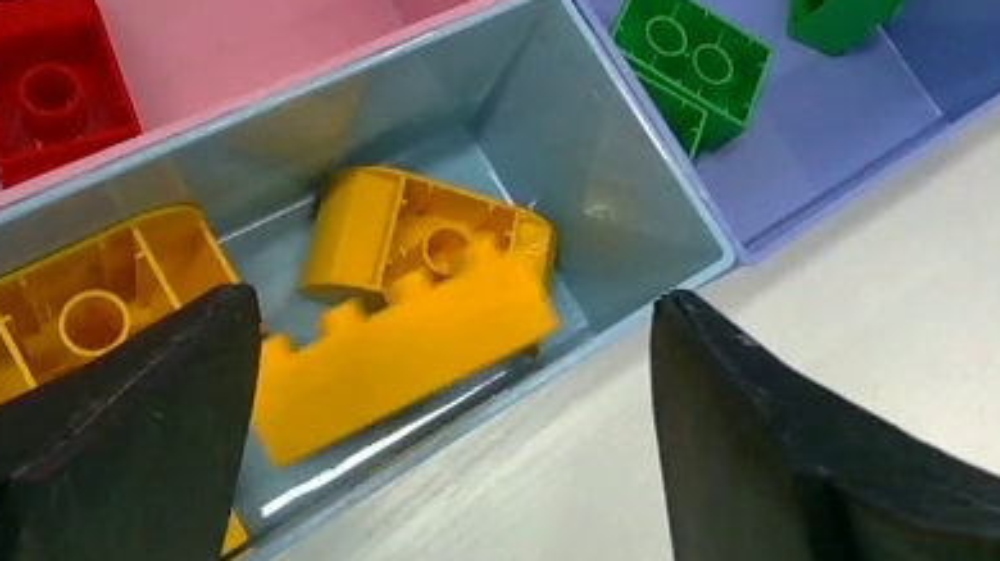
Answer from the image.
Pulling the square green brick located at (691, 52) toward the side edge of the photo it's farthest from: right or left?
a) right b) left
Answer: b
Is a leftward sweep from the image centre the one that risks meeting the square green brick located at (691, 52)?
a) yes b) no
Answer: b
